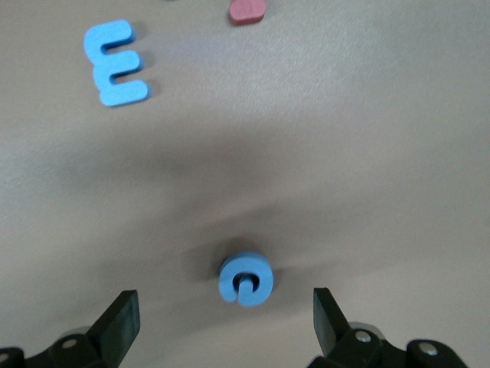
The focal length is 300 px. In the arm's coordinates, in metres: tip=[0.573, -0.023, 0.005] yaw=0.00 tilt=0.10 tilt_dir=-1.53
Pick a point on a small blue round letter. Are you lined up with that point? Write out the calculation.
Small blue round letter: pixel (246, 280)
Spot straight below the gripper: (227, 286)
Offset right in the image ≈ 0.011 m
Offset up in the image ≈ 0.002 m
Image right, in the arm's axes = (cos(yaw), sin(yaw)) = (cos(0.00), sin(0.00)) = (1.000, 0.000)
Image up, in the arm's axes = (-sin(yaw), cos(yaw)) = (0.000, 1.000)
Move = offset right × image right + offset up × image up = 0.011 × (1.000, 0.000) + 0.002 × (0.000, 1.000) = (0.011, 0.002) m
Target = tip + move = (0.573, -0.023) + (0.011, 0.002) = (0.584, -0.021) m
Distance to move = √(0.011² + 0.002²) = 0.011 m
Lined up (within 0.02 m)? 0.011 < 0.02, so yes
